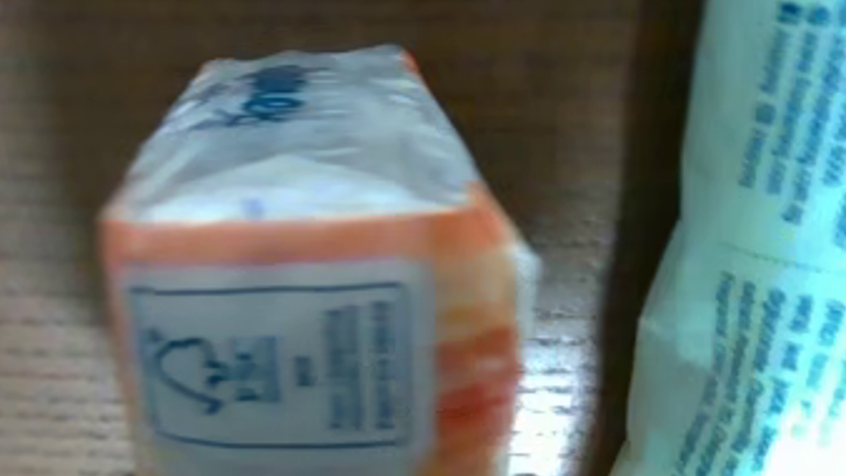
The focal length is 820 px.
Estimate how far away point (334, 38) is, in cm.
9.3
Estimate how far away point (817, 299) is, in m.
0.07
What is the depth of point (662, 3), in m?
0.09
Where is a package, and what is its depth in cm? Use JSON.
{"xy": [324, 269], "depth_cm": 4.5}
